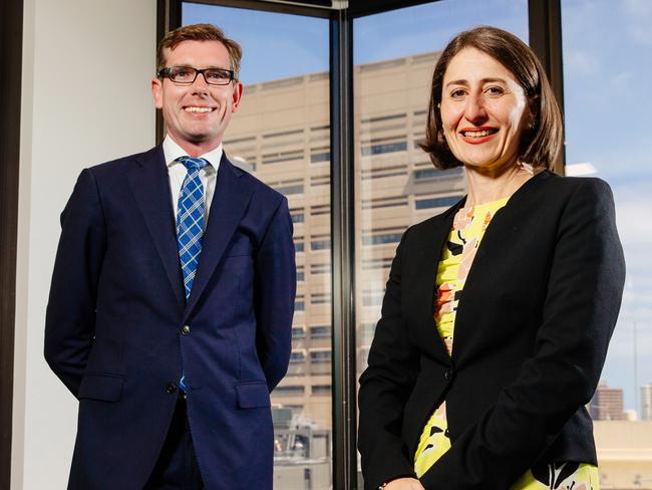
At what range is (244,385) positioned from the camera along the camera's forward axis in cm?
205

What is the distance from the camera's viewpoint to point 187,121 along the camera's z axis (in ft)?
7.11

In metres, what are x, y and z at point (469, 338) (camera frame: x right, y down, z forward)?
(0.24, 0.16, 1.52)

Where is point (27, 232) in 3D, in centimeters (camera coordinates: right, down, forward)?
(-119, -5, 358)

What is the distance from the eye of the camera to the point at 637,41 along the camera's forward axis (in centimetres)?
396

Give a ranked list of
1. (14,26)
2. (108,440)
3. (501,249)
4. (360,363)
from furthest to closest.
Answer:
(360,363) > (14,26) > (108,440) > (501,249)

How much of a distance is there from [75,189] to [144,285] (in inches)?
13.2

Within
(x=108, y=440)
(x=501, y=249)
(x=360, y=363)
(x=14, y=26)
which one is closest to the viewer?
(x=501, y=249)

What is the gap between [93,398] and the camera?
78.1 inches

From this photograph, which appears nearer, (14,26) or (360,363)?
(14,26)

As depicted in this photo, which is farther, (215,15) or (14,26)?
(215,15)

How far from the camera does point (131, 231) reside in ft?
6.81

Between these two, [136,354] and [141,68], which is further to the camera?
[141,68]

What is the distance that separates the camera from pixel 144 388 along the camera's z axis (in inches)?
77.2

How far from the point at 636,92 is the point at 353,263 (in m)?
1.56

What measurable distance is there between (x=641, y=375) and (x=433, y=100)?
7.85ft

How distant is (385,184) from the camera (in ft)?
14.7

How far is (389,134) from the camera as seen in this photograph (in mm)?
4496

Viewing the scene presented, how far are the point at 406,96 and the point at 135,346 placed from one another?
2.80 meters

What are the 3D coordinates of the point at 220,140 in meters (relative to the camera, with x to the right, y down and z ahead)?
(-0.26, -0.26, 2.22)

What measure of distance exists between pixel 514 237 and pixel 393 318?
34cm

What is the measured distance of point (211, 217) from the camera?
2.12m

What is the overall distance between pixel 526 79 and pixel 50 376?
258 cm
